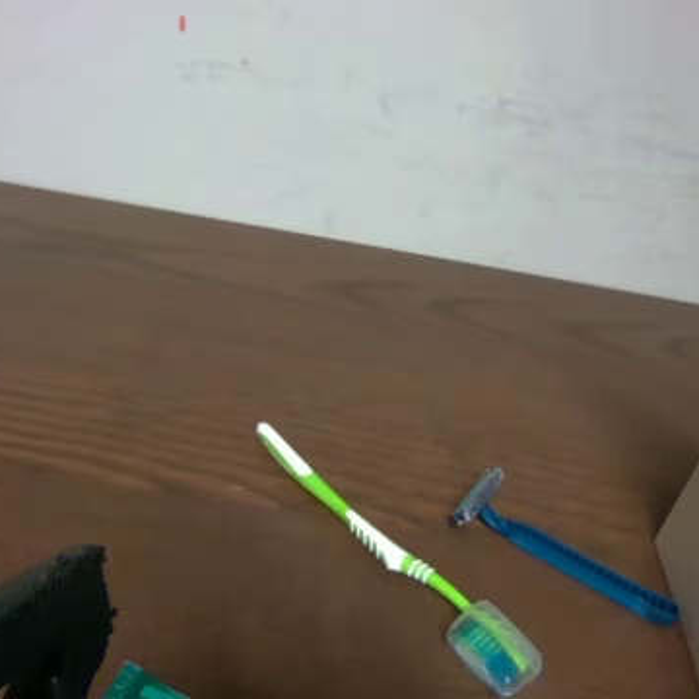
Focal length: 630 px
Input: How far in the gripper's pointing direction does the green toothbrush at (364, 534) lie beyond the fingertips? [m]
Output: Still 0.165 meters.
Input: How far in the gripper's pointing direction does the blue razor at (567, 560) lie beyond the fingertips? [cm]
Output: Approx. 16.8 centimeters.
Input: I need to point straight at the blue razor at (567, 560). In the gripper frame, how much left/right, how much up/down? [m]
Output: The sideways and vertical offset from the gripper's axis to the blue razor at (567, 560) is 0.086 meters to the right and 0.163 meters down.
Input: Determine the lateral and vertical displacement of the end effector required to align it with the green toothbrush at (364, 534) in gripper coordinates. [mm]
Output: The gripper should go 16 millimeters to the left and 143 millimeters down.
